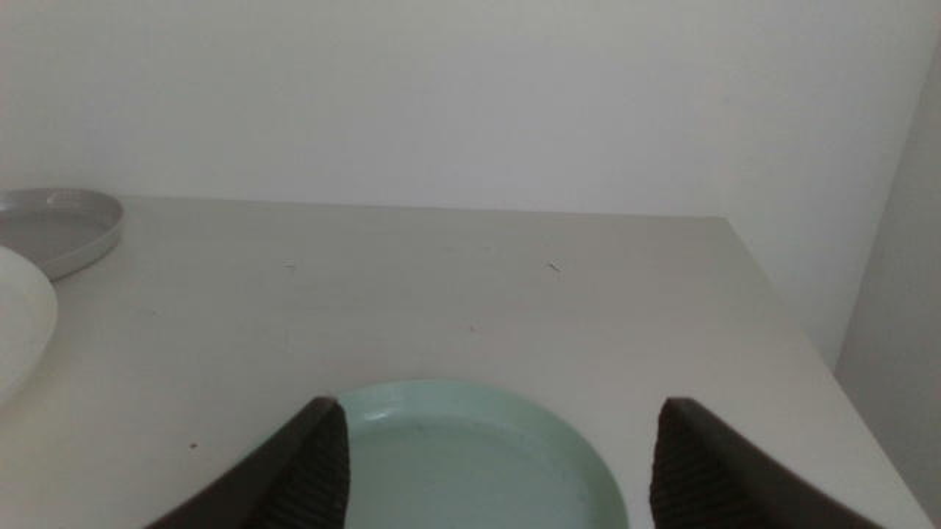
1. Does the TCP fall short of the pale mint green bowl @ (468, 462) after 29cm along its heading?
No.
